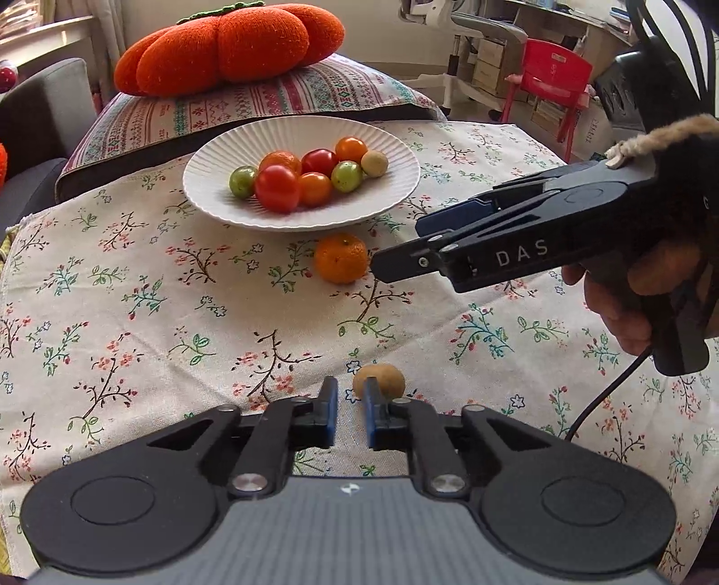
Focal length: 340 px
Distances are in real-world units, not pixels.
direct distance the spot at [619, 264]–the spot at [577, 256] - 3.9 centimetres.
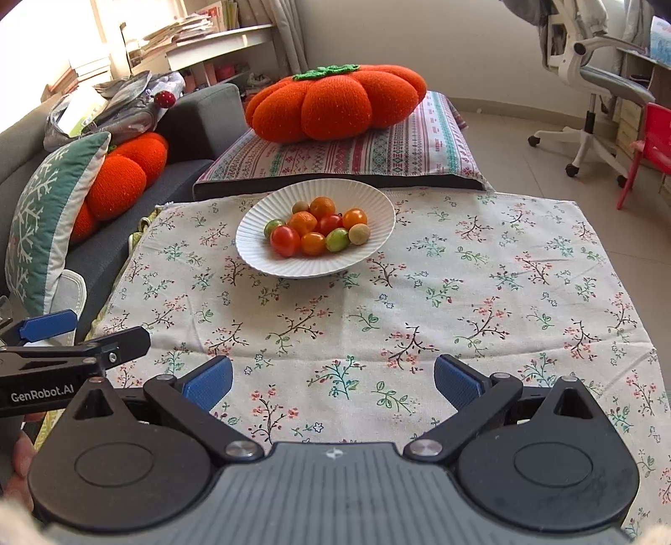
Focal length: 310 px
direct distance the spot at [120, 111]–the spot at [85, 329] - 54.1 centimetres.
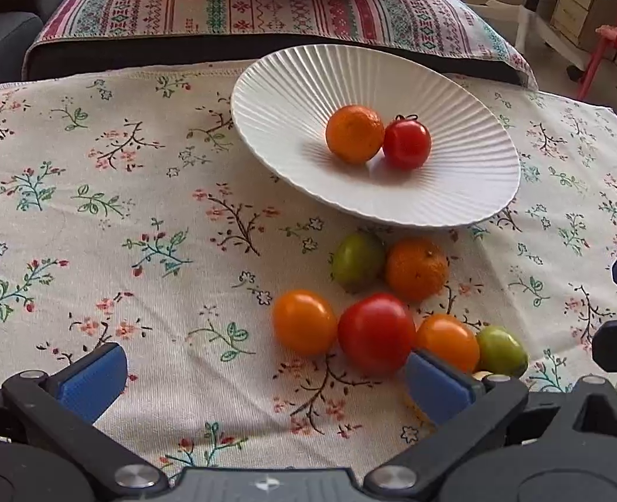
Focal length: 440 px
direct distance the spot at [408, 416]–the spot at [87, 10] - 44.1 centimetres.
